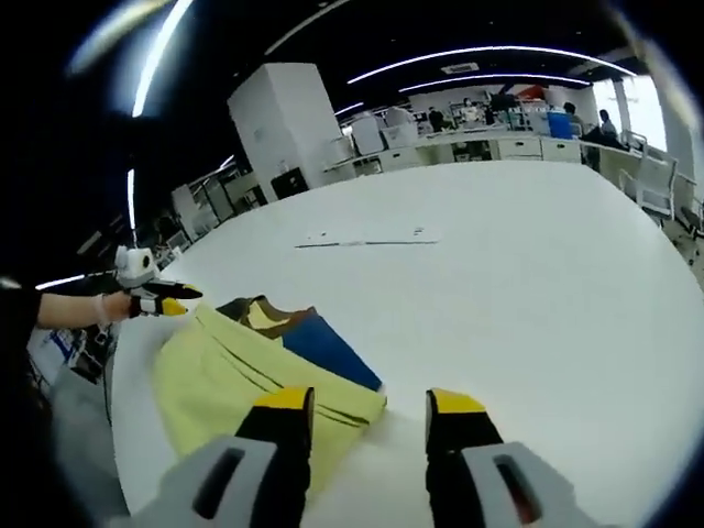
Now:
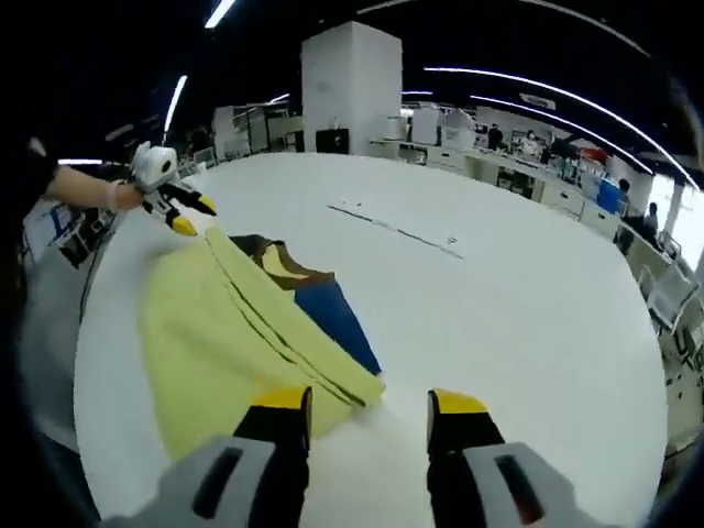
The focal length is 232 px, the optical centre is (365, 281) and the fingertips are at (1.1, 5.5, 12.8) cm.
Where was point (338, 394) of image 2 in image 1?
[341, 419]
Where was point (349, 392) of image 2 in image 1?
[351, 414]
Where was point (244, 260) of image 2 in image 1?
[233, 325]
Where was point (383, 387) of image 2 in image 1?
[385, 400]
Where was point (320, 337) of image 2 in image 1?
[314, 371]
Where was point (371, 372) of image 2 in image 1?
[371, 389]
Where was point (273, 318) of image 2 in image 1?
[268, 369]
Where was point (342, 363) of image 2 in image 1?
[340, 389]
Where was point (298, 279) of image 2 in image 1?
[283, 325]
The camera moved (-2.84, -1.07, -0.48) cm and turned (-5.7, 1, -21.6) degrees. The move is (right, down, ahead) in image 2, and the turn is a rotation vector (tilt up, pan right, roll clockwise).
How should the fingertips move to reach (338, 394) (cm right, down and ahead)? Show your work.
Same point in image 1: (341, 419)
Lens distortion: too large to triangulate
Depth ≈ 14.6 cm
Right of the camera ≈ -1.9 cm
Down from the camera ≈ 7.8 cm
From the fingertips = (right, down, depth) − fingertips = (-1.9, 7.8, 14.6) − (1.1, 5.5, 12.8) = (-3.0, 2.3, 1.8) cm
Between the fingers? no
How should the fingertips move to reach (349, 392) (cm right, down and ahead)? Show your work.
Same point in image 1: (351, 414)
Lens distortion: too large to triangulate
Depth ≈ 14.6 cm
Right of the camera ≈ -1.1 cm
Down from the camera ≈ 7.6 cm
From the fingertips = (right, down, depth) − fingertips = (-1.1, 7.6, 14.6) − (1.1, 5.5, 12.8) = (-2.2, 2.1, 1.8) cm
Between the fingers? no
